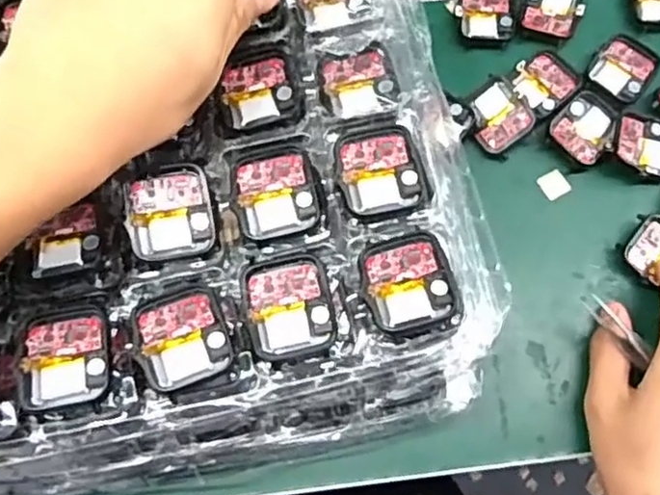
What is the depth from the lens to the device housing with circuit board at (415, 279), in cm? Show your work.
Edges: (397, 239), (420, 333)
Real span across the view ≈ 4.2 cm
Span in the image = √((420 − 397)² + (333 − 239)²) = 97 px
Focal length ≈ 670 px
Depth = focal length × real span ÷ span in the image = 670 × 4.2 ÷ 97 = 29.0 cm
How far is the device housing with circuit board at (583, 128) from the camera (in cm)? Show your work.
Edges: (611, 103), (564, 156)
Real span across the view ≈ 4.4 cm
Span in the image = √((611 − 564)² + (156 − 103)²) = 71 px
Depth = focal length × real span ÷ span in the image = 670 × 4.4 ÷ 71 = 41.5 cm
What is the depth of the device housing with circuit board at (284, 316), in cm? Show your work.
Edges: (278, 262), (299, 359)
Real span across the view ≈ 4.3 cm
Span in the image = √((299 − 278)² + (359 − 262)²) = 99 px
Depth = focal length × real span ÷ span in the image = 670 × 4.3 ÷ 99 = 29.1 cm
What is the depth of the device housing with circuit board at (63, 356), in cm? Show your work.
Edges: (64, 315), (63, 407)
Real span across the view ≈ 3.9 cm
Span in the image = √((64 − 63)² + (407 − 315)²) = 92 px
Depth = focal length × real span ÷ span in the image = 670 × 3.9 ÷ 92 = 28.4 cm
